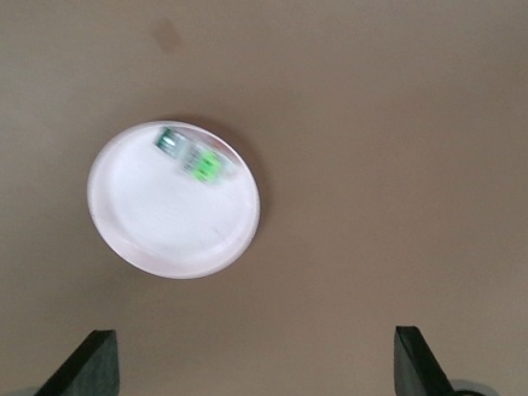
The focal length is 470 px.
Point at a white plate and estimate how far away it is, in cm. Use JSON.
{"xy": [181, 227], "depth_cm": 54.2}
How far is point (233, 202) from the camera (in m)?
0.53
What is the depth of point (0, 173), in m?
0.52
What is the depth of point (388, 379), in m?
0.61
